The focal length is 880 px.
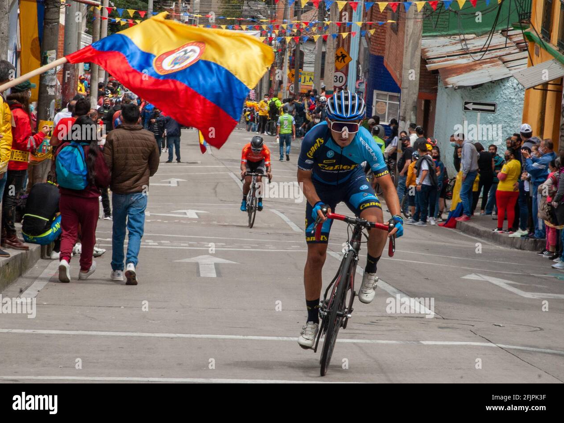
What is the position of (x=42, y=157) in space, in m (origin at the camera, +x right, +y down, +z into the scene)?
(-3.47, -0.78, 12.81)

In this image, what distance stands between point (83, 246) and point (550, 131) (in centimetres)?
1785

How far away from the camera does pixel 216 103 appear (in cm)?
716

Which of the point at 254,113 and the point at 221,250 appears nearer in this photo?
the point at 221,250

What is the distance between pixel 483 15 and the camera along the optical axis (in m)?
36.2

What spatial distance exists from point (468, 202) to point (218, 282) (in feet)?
40.3

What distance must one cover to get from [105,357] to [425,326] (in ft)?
12.0

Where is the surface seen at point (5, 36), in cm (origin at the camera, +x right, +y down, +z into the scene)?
(-345, -218, 1102)

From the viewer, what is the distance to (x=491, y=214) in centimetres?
2418

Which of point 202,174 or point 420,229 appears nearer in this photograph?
point 420,229

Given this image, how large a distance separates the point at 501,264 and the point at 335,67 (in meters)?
19.5

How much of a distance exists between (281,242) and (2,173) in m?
7.14

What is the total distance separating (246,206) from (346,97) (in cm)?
1155

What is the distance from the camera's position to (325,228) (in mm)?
7325

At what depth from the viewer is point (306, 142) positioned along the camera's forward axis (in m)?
7.31

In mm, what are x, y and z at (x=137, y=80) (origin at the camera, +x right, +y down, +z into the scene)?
(-1187, -1080, 7258)

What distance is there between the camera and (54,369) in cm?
669

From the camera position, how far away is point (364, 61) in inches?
1919

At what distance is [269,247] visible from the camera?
15546mm

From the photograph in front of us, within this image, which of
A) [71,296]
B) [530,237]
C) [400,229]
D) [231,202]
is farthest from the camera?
[231,202]

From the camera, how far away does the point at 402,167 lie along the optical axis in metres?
24.5

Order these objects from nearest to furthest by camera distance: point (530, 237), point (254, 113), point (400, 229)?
point (400, 229) → point (530, 237) → point (254, 113)

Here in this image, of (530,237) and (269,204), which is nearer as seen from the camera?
(530,237)
